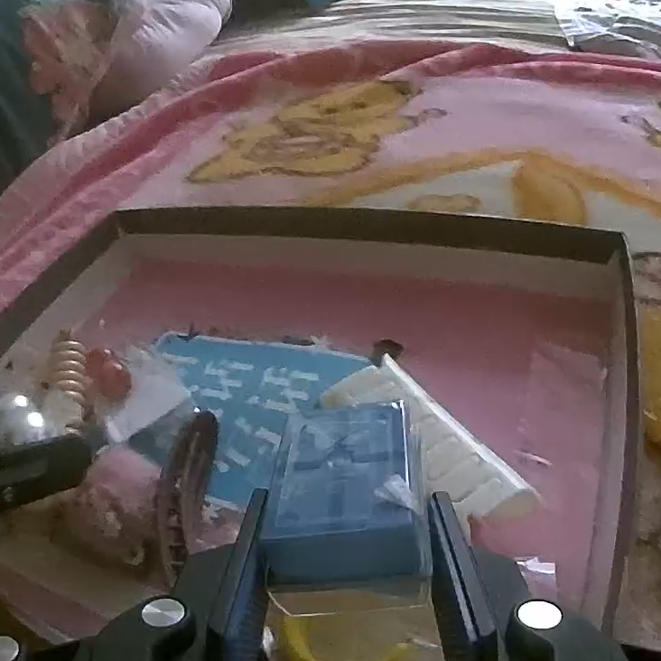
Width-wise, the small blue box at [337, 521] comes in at 2.8 cm.
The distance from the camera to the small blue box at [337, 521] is 9.7 cm.
